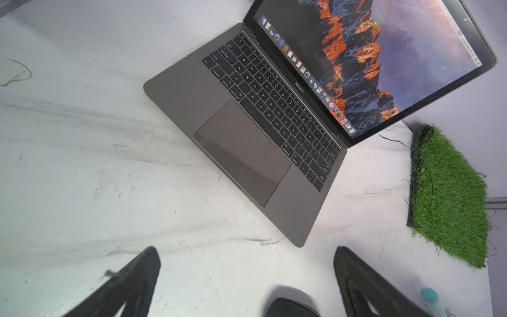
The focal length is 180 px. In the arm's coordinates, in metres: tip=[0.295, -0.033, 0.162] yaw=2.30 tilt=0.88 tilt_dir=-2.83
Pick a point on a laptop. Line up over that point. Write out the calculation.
Laptop: at (314, 74)
Going straight down, the gripper lands at: (198, 234)
Offset right in the picture ≈ 0.170 m
Offset up in the picture ≈ 0.245 m
Picture right, in the arm's axes = (cos(yaw), sin(yaw)) = (cos(2.30), sin(2.30)) = (-0.666, 0.746)
Picture up, in the arm's axes = (-sin(yaw), cos(yaw)) = (-0.746, -0.666)
Move = offset right · picture right + offset up · picture up = 0.170 · (-0.666, 0.746) + 0.245 · (-0.746, -0.666) = (-0.296, -0.036) m
Target = tip + move = (0.295, -0.033) + (-0.296, -0.036) = (-0.001, -0.069) m
Distance to move = √((-0.296)² + (-0.036)²) = 0.298 m
Lined up before the move (within 0.02 m)? 0.298 ≥ 0.02, so no
